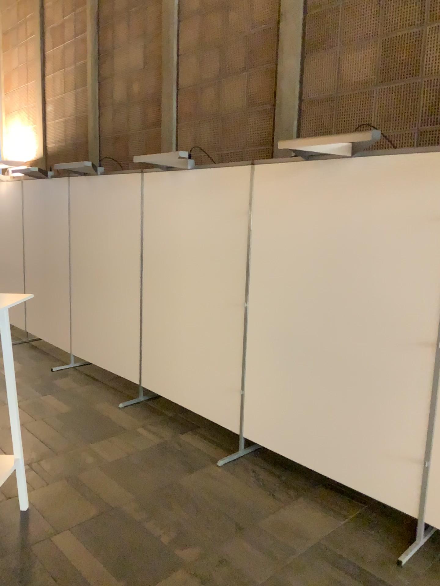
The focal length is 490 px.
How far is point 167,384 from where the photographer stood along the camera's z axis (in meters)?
3.88

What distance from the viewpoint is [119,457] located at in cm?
320

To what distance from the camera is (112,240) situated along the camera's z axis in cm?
432

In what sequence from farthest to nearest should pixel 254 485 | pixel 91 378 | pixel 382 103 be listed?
1. pixel 91 378
2. pixel 254 485
3. pixel 382 103

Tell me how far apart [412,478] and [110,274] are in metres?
2.96

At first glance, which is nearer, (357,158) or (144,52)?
(357,158)

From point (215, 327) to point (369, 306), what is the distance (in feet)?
3.93

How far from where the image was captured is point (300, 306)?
2848 mm

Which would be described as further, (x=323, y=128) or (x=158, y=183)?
(x=158, y=183)

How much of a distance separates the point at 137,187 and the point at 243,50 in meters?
1.34

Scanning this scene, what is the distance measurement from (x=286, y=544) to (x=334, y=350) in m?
1.02

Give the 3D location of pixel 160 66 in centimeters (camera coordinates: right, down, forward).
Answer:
(-48, -182, 401)

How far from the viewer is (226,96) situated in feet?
11.5

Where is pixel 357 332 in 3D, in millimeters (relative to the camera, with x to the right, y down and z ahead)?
(738, 242, 2590)

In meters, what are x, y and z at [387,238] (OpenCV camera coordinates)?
(0.84, -0.24, 2.43)

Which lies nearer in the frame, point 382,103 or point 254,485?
point 382,103

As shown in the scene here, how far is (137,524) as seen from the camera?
2529mm

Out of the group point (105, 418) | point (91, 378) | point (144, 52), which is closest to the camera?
point (105, 418)

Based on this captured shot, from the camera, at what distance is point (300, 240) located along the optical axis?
9.22ft

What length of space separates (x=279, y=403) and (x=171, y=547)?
41.2 inches

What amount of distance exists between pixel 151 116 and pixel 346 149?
231 centimetres

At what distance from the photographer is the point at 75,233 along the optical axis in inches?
190

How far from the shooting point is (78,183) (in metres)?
4.72
